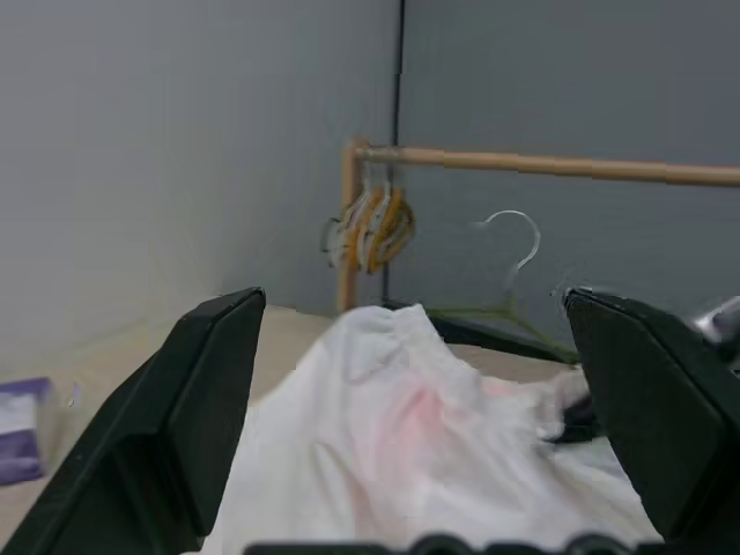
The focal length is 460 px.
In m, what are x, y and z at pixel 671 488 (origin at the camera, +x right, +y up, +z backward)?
(0.048, -0.033, -0.071)

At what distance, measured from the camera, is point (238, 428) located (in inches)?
3.53

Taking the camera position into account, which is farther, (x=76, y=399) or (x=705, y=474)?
(x=76, y=399)

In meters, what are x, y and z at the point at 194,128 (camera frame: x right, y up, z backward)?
(-0.314, 0.273, -0.819)

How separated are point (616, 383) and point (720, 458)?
0.026m

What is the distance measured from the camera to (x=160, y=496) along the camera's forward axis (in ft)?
0.216

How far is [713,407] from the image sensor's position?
6.3 centimetres

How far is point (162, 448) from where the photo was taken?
0.202 feet

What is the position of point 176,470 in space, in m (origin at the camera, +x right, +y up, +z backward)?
(-0.027, -0.027, -0.064)

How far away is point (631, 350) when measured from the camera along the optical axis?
0.270 ft

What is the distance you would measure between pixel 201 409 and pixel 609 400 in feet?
0.253

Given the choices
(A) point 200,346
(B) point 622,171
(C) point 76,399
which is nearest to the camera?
(A) point 200,346

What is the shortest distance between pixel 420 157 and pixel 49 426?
643 millimetres

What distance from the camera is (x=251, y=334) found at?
9.8 cm

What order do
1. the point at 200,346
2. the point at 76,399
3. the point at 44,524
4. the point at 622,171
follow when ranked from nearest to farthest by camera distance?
the point at 44,524, the point at 200,346, the point at 76,399, the point at 622,171

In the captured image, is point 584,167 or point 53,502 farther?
point 584,167

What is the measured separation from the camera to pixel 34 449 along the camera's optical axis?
1.322ft

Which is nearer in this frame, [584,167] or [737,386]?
[737,386]

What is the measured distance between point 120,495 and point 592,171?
0.794m

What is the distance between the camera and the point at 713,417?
62mm

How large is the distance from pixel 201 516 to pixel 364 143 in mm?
780

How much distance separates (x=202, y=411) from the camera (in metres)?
0.070
